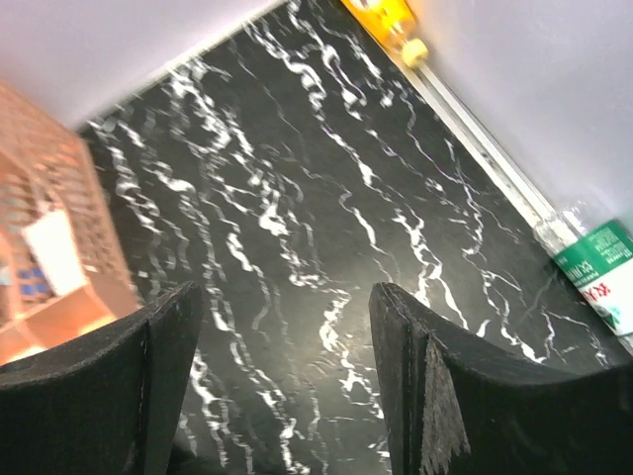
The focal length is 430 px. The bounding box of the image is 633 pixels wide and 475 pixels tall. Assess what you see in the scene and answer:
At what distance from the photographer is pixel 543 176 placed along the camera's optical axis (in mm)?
459

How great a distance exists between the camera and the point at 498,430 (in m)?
0.057

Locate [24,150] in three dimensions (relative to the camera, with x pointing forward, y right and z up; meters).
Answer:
(0.452, -0.315, 0.093)

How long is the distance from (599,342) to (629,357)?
0.027m

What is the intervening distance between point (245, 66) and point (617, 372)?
615 millimetres

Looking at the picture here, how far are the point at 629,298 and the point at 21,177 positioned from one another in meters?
0.670

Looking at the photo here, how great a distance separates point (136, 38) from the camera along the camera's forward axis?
0.570m

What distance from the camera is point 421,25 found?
52.8cm

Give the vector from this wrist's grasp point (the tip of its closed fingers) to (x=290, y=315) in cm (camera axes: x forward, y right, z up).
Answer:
(32.5, -1.8, -6.7)

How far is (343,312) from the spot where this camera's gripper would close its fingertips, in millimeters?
324

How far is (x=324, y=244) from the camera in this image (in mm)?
492

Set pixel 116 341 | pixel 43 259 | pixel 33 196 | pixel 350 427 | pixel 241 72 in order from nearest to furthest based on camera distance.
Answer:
1. pixel 116 341
2. pixel 350 427
3. pixel 43 259
4. pixel 33 196
5. pixel 241 72

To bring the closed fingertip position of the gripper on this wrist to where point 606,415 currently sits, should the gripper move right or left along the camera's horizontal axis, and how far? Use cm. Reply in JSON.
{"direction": "right", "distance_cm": 4.0}

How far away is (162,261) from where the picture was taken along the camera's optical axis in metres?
0.522

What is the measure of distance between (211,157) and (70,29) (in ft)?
0.755

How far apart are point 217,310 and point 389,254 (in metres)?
0.205

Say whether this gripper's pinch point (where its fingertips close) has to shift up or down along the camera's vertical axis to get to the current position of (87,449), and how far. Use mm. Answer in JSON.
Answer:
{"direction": "down", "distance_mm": 17}

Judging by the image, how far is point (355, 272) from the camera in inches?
18.71

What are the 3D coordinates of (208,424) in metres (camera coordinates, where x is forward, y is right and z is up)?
(0.455, -0.116, -0.200)

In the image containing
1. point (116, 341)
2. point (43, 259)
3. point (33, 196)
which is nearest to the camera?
point (116, 341)

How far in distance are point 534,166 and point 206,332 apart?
40.5cm

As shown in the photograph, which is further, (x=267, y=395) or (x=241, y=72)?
(x=241, y=72)

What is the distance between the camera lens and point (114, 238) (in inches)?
21.19

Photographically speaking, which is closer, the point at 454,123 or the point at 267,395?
the point at 267,395

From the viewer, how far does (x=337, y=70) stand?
0.559 meters

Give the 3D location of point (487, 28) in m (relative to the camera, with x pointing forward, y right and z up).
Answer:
(0.416, 0.165, 0.202)

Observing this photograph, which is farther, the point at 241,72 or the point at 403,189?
the point at 241,72
